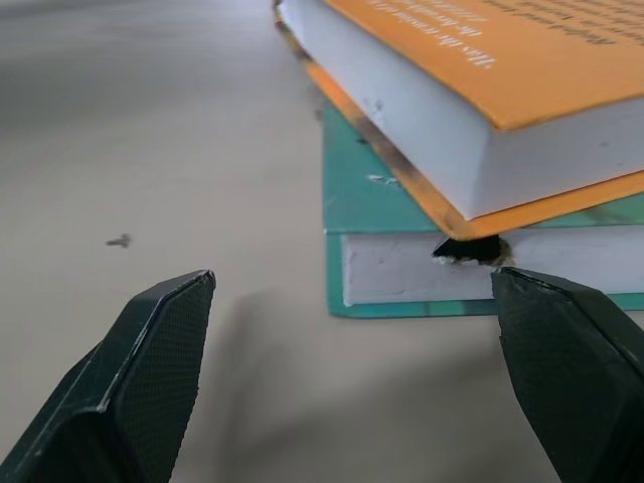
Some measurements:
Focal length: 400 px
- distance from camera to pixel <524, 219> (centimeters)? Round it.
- From where the picture was taken, pixel <524, 219> is about 9 cm away.
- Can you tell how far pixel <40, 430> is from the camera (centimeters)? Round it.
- Measured from the camera, pixel <40, 430> is 5 cm away.
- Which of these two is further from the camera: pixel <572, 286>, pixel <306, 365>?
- Between pixel <306, 365> and pixel <572, 286>, the one that lies farther from the camera is pixel <306, 365>.
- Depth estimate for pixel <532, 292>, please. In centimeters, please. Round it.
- Along the camera's viewing axis, pixel <532, 292> is 8 cm out.
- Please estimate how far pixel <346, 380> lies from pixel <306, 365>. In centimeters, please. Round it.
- The actual distance between pixel <346, 380> and pixel <306, 365> is close to 1 cm.
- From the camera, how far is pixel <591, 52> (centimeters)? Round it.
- Pixel <591, 52> has a depth from the camera of 10 cm.
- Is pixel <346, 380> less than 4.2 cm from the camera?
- nope
